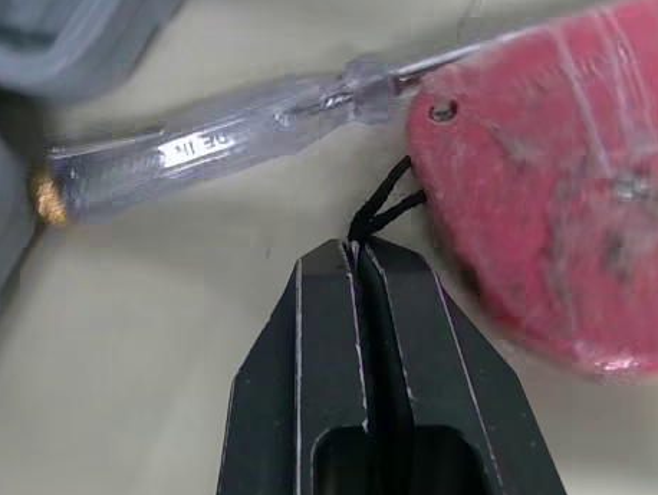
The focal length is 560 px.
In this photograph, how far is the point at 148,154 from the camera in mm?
103

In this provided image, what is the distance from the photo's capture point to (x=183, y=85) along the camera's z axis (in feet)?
0.352

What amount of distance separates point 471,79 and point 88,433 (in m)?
0.091

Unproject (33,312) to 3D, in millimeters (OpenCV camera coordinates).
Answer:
(-57, 13, 104)

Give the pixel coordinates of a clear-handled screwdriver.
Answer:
[194, 146]

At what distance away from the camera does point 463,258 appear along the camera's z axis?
3.44 inches

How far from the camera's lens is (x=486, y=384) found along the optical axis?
2.53 inches

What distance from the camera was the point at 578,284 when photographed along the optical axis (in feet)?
0.273

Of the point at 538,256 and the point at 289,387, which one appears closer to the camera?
the point at 289,387

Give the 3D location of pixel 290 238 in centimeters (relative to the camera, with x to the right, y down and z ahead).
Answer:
(-0.7, -0.2, 10.2)

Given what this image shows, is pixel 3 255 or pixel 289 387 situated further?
pixel 3 255

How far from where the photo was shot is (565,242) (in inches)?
3.33

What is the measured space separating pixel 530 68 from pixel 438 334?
0.048 m

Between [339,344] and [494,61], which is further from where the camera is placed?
[494,61]

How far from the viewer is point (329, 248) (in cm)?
9.6

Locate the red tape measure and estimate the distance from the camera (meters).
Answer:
(598, 210), 0.084 meters

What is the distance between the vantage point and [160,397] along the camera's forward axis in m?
0.100

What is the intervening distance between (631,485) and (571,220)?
42 millimetres

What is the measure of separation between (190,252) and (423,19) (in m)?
0.063
